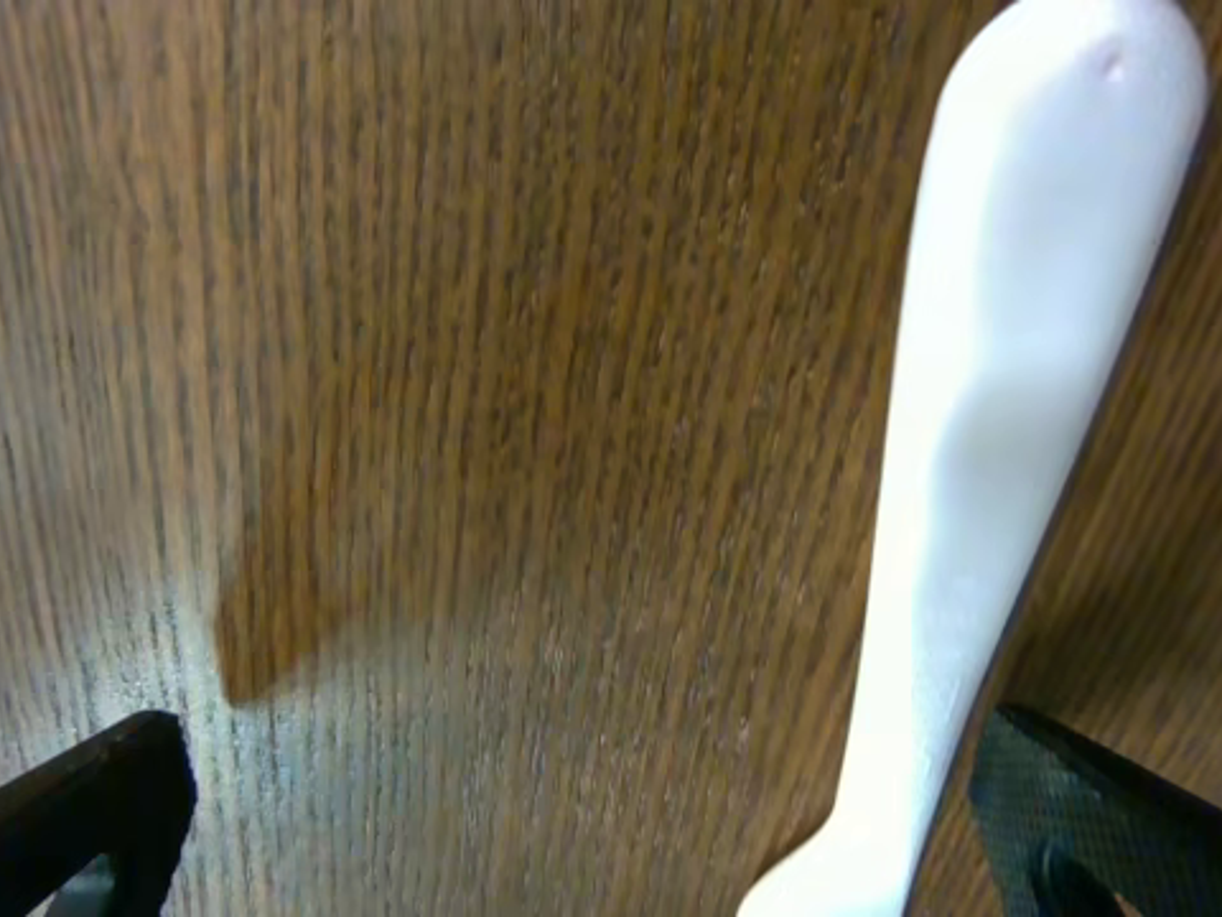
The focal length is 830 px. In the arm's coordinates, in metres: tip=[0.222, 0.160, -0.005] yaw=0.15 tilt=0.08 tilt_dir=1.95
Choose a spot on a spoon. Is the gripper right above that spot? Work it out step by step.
Spoon: at (1075, 92)
Going straight down, the gripper lands at: (580, 713)
Error right in the image ≈ 0.041 m
Error up in the image ≈ 0.070 m
Image right, in the arm's axes = (cos(yaw), sin(yaw)) = (cos(0.15), sin(0.15)) = (0.989, 0.149)
Image up, in the arm's axes = (-sin(yaw), cos(yaw)) = (-0.149, 0.989)
Move = error right × image right + error up × image up = 0.041 × (0.989, 0.149) + 0.070 × (-0.149, 0.989) = (0.030, 0.075) m
New position = tip + move = (0.222, 0.160) + (0.030, 0.075) = (0.252, 0.235) m
Length of the move = √(0.030² + 0.075²) = 0.081 m
Lined up (within 0.02 m)? 0.081 ≥ 0.02, so no
